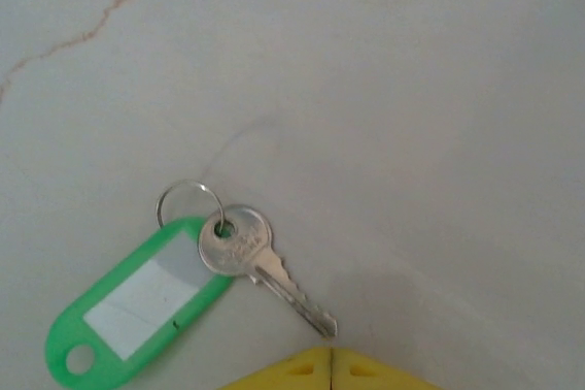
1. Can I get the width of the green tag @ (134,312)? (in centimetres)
2.2 centimetres.
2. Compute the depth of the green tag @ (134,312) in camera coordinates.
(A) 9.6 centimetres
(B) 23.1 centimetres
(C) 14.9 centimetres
A
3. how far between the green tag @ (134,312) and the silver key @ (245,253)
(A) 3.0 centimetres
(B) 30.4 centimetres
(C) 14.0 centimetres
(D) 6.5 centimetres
A
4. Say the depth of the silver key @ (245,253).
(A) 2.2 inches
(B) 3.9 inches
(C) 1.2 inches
B
